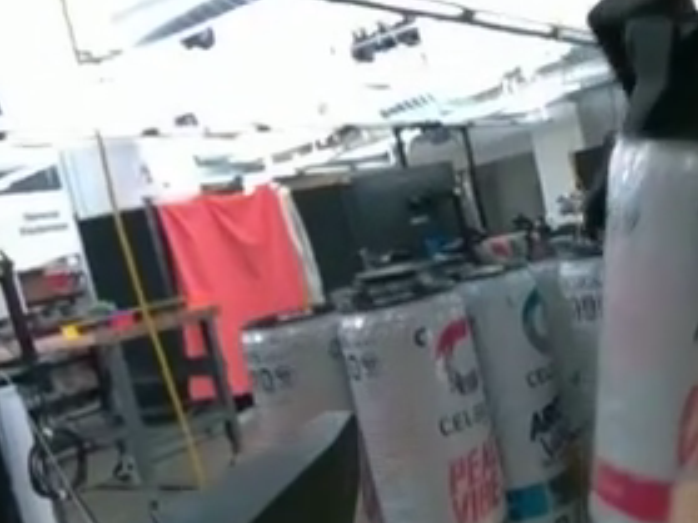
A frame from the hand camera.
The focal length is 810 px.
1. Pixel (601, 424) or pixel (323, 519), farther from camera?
Pixel (601, 424)
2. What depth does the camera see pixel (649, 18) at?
Approx. 28.8 cm
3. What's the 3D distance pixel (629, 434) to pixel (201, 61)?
Approx. 530.6 cm
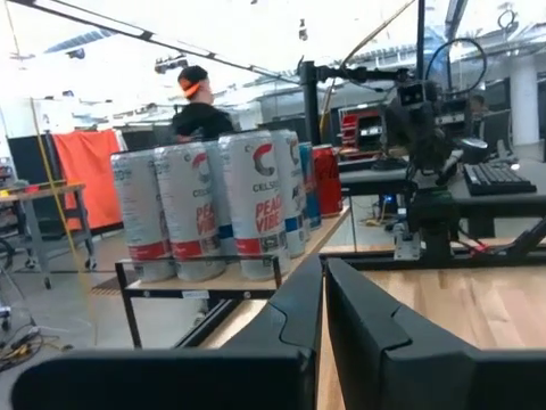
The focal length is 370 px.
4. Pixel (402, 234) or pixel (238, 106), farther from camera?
Pixel (238, 106)
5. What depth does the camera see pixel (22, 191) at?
Approx. 375.7 cm
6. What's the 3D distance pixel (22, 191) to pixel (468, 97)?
Approx. 425.8 cm
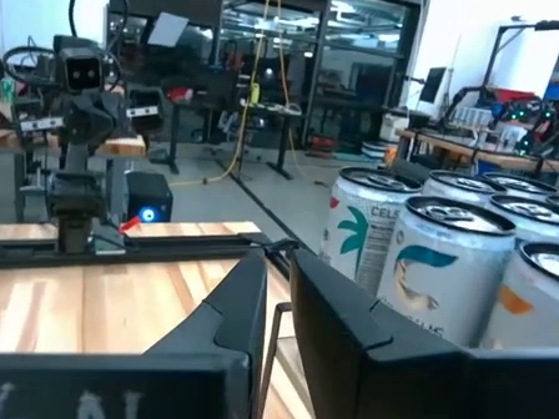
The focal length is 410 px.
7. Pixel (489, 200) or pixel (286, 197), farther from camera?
Pixel (286, 197)
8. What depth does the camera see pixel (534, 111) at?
Approx. 336.3 cm
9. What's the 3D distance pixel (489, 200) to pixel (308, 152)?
Approx. 541.7 cm
